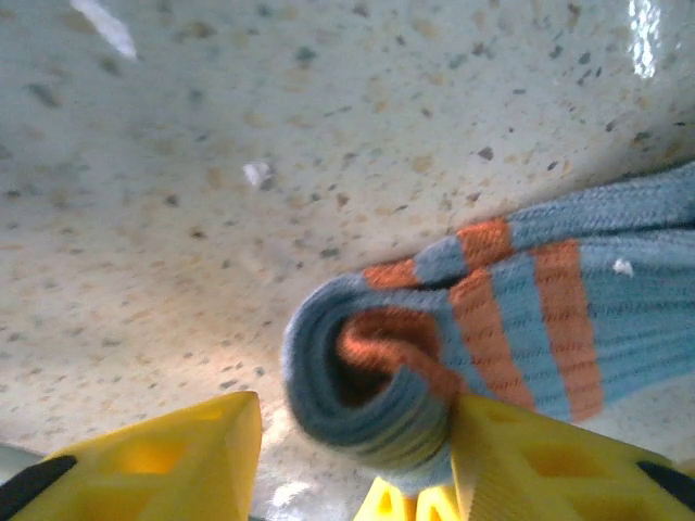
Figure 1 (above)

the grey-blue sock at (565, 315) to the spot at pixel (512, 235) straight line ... 0.9 in.
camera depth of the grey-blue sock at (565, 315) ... 3.4 in.
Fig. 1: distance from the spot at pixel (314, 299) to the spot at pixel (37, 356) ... 2.6 in.
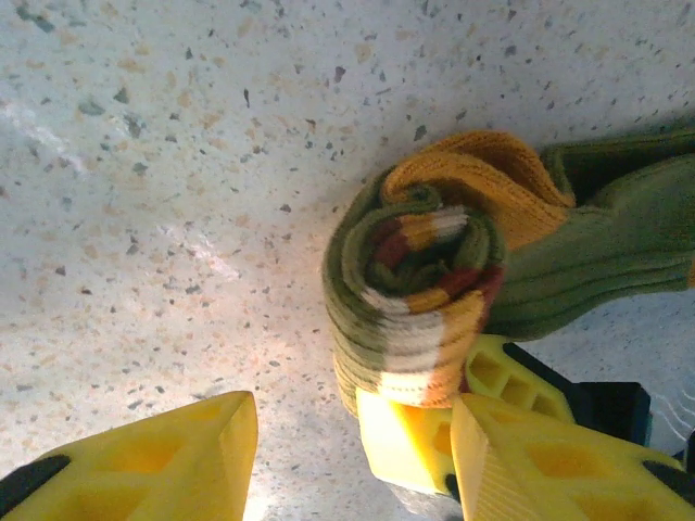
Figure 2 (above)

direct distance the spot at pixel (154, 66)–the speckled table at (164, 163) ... 0.8 in.
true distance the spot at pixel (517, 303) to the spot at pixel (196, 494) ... 5.3 in.
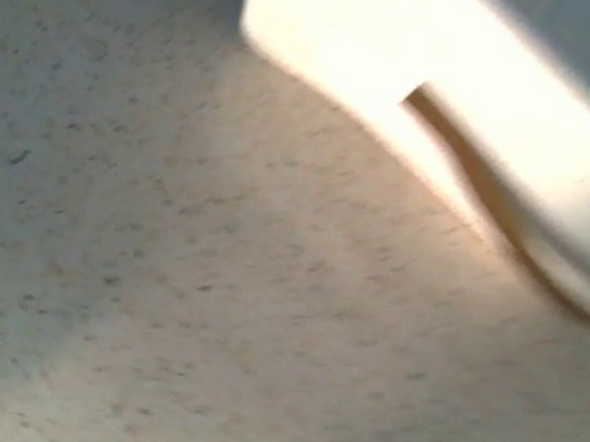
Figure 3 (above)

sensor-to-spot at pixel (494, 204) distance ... 9.4 in.
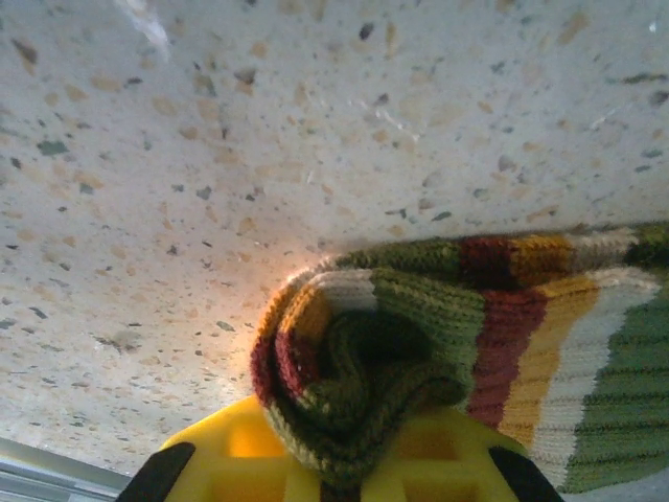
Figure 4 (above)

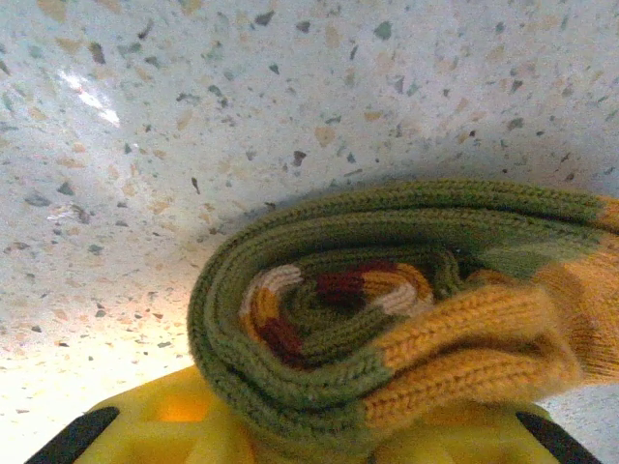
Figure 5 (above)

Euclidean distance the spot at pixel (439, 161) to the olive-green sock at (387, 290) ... 1.1 in.
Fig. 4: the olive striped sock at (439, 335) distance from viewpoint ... 3.0 in.
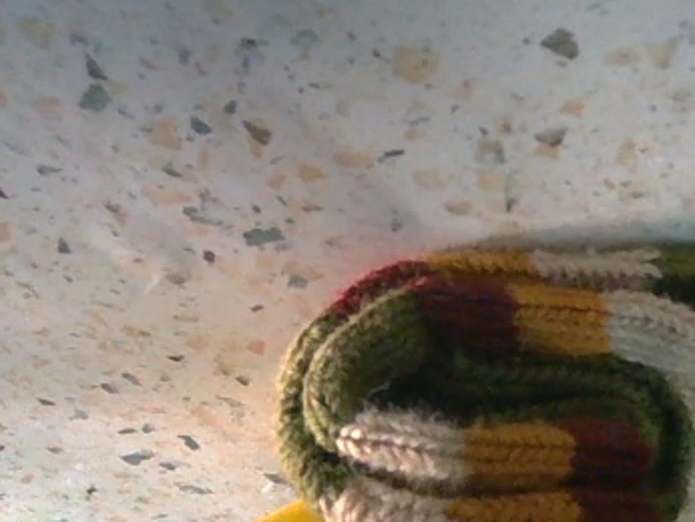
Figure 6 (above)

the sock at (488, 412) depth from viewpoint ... 3.0 in.
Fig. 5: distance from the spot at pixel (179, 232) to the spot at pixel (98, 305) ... 1.3 in.
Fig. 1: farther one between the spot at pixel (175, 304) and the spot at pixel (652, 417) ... The spot at pixel (652, 417).
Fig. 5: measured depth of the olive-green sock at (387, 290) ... 3.0 in.
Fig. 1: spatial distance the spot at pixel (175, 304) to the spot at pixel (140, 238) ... 0.7 in.
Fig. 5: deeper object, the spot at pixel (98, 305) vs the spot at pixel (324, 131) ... The spot at pixel (98, 305).
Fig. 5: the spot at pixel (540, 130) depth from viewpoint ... 3.0 in.
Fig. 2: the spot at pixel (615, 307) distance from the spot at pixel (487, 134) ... 6.3 in.
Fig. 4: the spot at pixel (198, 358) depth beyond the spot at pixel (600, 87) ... 1.9 in.
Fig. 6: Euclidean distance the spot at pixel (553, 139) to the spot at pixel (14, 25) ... 1.7 in.
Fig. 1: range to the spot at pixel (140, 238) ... 3.1 in.
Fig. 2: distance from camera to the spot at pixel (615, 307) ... 8.6 in.
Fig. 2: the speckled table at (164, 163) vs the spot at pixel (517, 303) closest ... The speckled table at (164, 163).
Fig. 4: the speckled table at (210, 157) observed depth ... 2.3 in.
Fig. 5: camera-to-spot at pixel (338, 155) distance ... 2.9 in.
